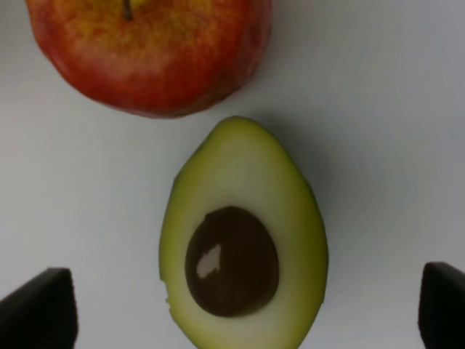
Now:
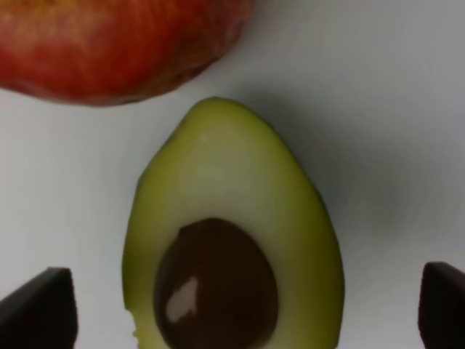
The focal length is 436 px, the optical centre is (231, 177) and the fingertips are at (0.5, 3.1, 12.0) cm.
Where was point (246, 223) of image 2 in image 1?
[256, 211]
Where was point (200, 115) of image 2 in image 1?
[223, 130]
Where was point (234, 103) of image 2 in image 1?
[250, 121]
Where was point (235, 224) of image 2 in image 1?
[247, 211]
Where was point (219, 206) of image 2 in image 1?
[236, 198]
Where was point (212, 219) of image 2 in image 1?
[231, 207]
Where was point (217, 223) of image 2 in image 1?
[234, 210]
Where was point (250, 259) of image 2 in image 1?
[257, 236]
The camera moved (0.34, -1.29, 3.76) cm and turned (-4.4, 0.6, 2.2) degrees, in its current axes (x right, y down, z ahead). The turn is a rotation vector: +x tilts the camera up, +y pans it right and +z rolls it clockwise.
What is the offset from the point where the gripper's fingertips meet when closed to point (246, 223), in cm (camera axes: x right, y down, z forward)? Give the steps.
In image 1: (256, 211)
Lens distortion: small
Without the rotation = (256, 211) rotated by (4.4, -0.6, -2.2) degrees = (252, 177)
Shift in y = 177 - 223 = -46 px
Pixels from centre = 177 - 177 = 0 px
Depth = (focal length * move down - pixels from centre * move ahead) / shift = (436 * (-1.29) - 0 * 3.76) / (-46) = (-562.44 - 0) / (-46) = -562.44 / (-46) = 12.2 cm
Right of the camera = (x - centre x) * depth / focal length = (246 - 231) * 12.2 / 436 = 0.4 cm
Down from the camera = (y - centre y) * depth / focal length = (223 - 177) * 12.2 / 436 = 1.3 cm
Offset = (right, down, depth) - fingertips = (0.4, 1.3, 12.2) - (0.5, 3.1, 12.0) = (-0.1, -1.8, 0.2) cm
Is that point where the fingertips would close? maybe
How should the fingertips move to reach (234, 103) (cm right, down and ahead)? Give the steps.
In image 1: (250, 121)
Lens distortion: small
Without the rotation = (250, 121) rotated by (4.4, -0.6, -2.2) degrees = (243, 86)
Shift in y = 86 - 103 = -17 px
Pixels from centre = 86 - 177 = -91 px
Depth = (focal length * move down - pixels from centre * move ahead) / shift = (436 * (-1.29) - (-91) * 3.76) / (-17) = (-562.44 - (-342.16)) / (-17) = -220.28 / (-17) = 13.0 cm
Right of the camera = (x - centre x) * depth / focal length = (234 - 231) * 13.0 / 436 = 0.1 cm
Down from the camera = (y - centre y) * depth / focal length = (103 - 177) * 13.0 / 436 = -2.2 cm
Offset = (right, down, depth) - fingertips = (0.1, -2.2, 13.0) - (0.5, 3.1, 12.0) = (-0.4, -5.3, 1.0) cm
Is that point where the fingertips would close? no
